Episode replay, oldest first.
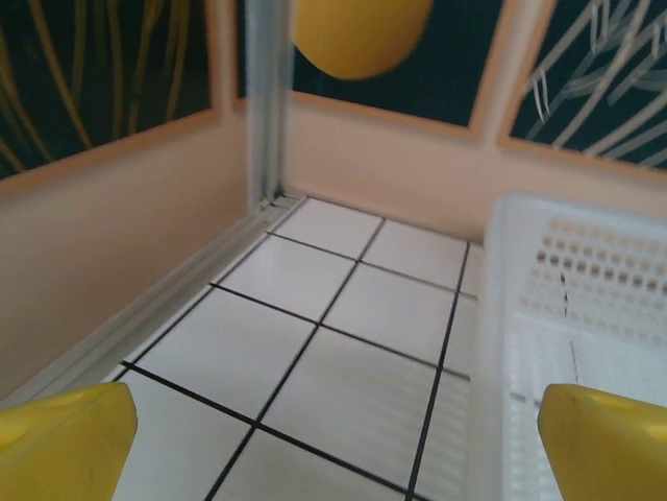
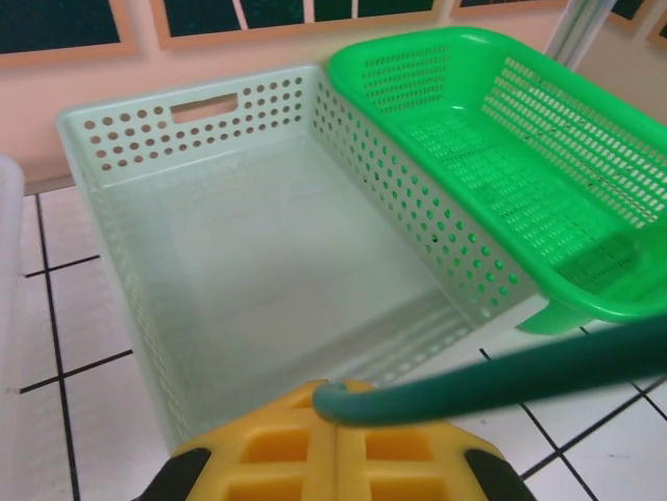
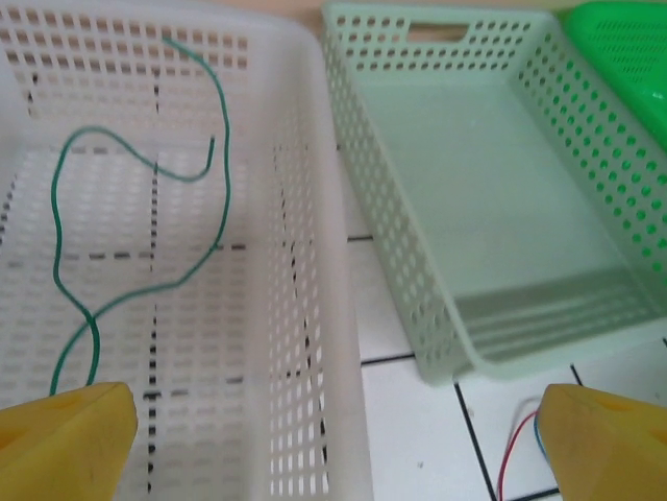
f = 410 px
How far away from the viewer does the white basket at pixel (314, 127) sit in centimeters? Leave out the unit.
24.5

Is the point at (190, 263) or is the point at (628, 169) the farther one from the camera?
point at (628, 169)

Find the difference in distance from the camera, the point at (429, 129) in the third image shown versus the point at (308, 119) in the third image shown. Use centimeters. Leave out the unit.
16.1

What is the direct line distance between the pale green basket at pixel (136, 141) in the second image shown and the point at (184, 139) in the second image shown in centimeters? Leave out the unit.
4.6

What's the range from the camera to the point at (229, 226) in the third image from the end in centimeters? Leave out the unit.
50.0

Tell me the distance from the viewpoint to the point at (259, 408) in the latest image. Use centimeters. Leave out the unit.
25.1

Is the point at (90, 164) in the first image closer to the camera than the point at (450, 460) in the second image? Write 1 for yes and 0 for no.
0

